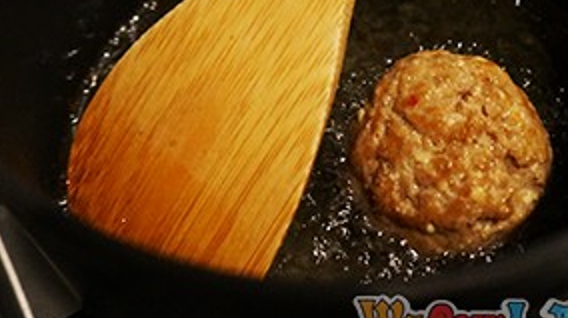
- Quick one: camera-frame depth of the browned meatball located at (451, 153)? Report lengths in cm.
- About 37.3 centimetres.
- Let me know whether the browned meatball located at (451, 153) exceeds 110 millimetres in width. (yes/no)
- No
